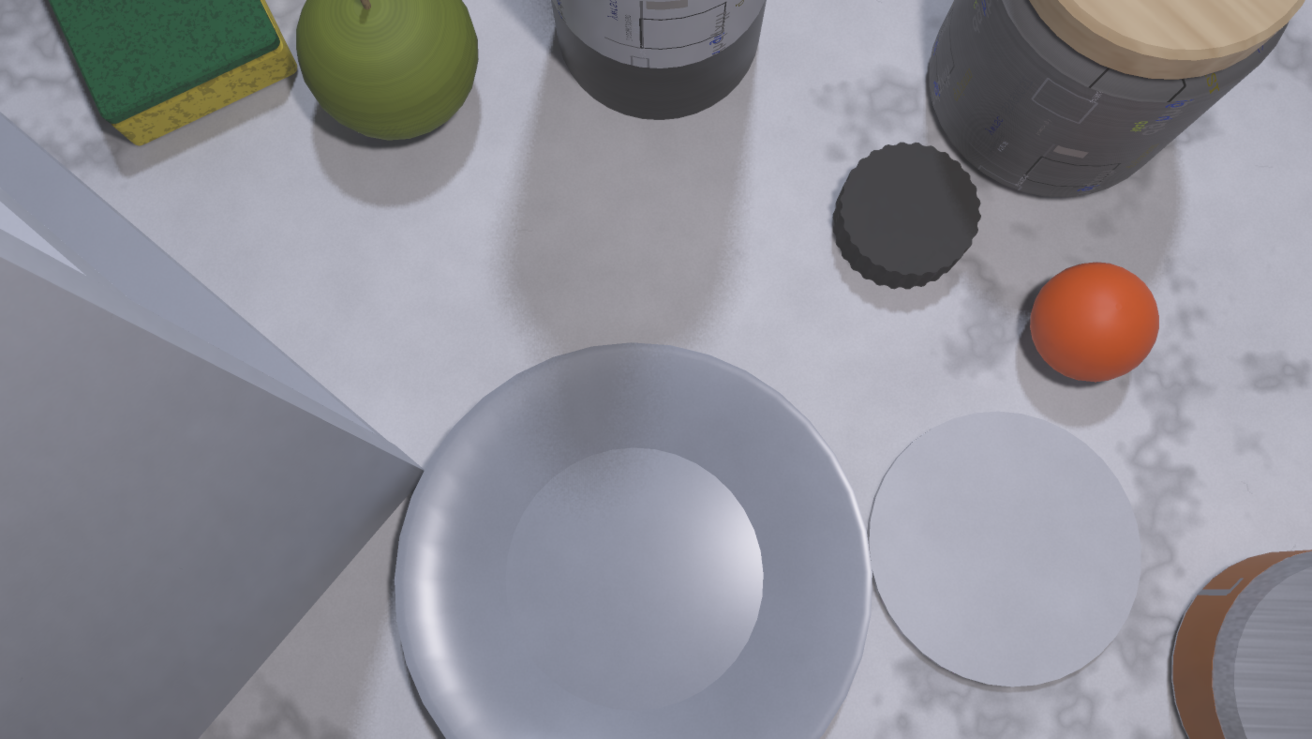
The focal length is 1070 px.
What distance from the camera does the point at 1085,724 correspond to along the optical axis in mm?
349

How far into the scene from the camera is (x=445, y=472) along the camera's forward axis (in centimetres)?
35.0

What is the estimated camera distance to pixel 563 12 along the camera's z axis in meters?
0.350

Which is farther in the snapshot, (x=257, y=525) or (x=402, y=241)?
(x=402, y=241)

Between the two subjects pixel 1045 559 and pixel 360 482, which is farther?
pixel 1045 559

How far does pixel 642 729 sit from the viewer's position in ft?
1.123

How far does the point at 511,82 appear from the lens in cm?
39.5

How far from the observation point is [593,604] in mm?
353

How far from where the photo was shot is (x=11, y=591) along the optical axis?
0.184 metres

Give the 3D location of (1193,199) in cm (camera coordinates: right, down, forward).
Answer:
(19.4, -6.1, 38.5)

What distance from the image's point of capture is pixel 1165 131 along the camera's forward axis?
330mm

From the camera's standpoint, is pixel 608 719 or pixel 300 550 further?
pixel 608 719

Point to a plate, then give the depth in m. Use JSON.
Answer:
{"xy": [633, 558], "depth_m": 0.356}

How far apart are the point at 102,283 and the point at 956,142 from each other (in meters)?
0.291

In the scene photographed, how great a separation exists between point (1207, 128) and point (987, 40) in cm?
11.8

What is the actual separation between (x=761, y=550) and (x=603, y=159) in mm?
151

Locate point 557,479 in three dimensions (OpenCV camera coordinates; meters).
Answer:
(-0.033, 0.037, 0.361)

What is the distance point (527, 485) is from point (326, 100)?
144 millimetres

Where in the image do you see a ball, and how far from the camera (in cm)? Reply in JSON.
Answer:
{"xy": [1095, 322], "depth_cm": 33.7}
